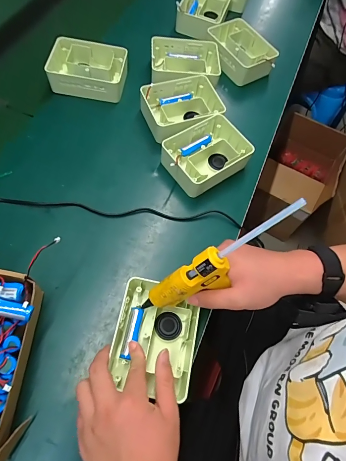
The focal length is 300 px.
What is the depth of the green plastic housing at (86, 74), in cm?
60.3
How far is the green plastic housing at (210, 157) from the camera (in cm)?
54.6
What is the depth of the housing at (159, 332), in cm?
41.4
